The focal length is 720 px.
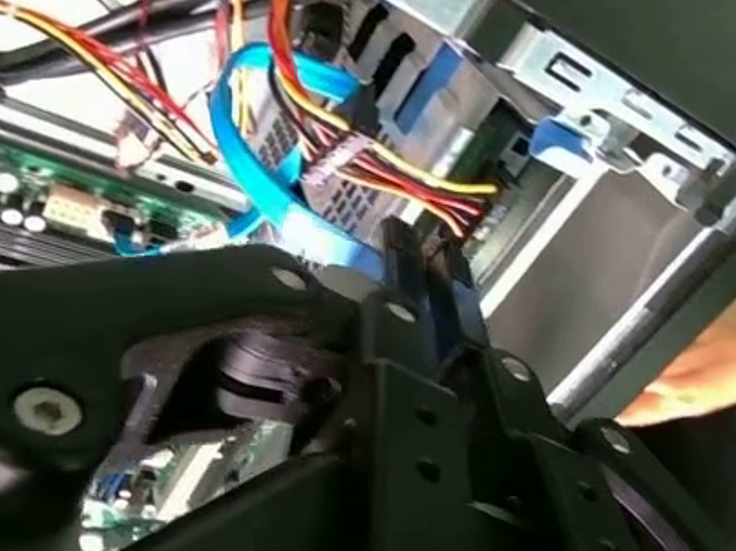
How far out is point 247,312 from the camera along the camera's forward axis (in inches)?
3.94

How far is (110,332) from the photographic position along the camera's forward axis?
8.2 centimetres

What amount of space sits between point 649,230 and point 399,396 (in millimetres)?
182

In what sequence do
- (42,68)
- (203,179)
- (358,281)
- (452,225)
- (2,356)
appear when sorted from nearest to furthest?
1. (2,356)
2. (358,281)
3. (452,225)
4. (42,68)
5. (203,179)

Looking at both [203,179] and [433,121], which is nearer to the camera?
[433,121]

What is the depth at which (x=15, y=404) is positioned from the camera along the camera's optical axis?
0.223 ft

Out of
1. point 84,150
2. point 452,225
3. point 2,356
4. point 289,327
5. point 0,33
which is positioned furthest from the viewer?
point 84,150

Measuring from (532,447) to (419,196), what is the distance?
0.101 metres

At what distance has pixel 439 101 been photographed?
210 millimetres

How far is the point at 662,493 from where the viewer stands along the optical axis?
11.0 centimetres

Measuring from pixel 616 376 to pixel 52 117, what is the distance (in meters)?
0.240

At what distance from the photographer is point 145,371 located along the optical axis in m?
0.089

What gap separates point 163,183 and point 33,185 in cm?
5.4

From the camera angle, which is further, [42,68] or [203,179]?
[203,179]

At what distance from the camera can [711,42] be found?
0.544ft

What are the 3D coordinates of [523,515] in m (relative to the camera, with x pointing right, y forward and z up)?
(0.021, 0.094, -0.032)

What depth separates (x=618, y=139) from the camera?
0.655 ft

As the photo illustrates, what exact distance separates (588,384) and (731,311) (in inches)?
12.28

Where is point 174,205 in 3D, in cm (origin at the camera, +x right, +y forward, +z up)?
(-8.7, 33.0, 3.1)

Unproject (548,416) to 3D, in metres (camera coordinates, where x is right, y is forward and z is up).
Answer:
(0.030, 0.120, -0.024)

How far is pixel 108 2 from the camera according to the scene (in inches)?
10.47

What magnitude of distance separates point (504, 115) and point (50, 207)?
7.80 inches

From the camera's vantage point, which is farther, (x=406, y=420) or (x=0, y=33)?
(x=0, y=33)
